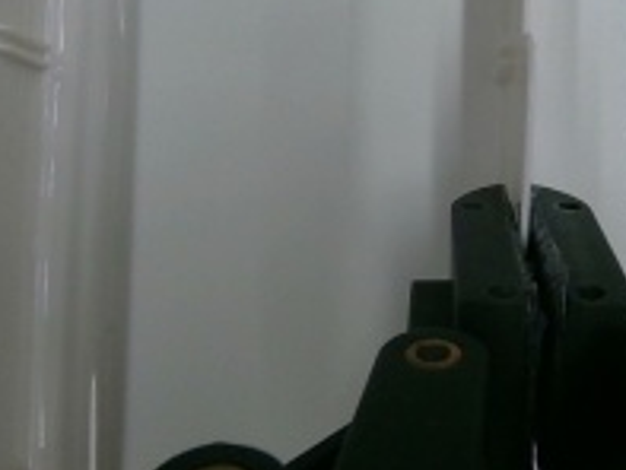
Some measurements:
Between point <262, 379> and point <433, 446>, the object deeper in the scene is point <262, 379>.
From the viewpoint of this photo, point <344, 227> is 0.213 meters away.
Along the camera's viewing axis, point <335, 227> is 0.213 meters out.
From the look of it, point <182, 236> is 0.219 meters from the camera.
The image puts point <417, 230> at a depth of 0.209 meters.
